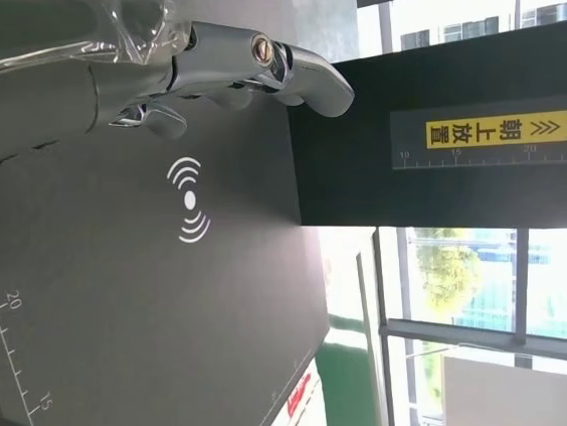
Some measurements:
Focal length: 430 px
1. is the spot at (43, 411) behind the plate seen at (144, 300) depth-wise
No
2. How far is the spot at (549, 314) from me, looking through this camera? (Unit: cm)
314.4 cm, roughly.
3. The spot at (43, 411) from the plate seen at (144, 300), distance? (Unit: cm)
Straight line: 7.4 cm.
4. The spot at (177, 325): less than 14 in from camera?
Yes
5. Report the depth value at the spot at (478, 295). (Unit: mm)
That's 3382 mm.
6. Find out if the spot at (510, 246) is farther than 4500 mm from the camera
No
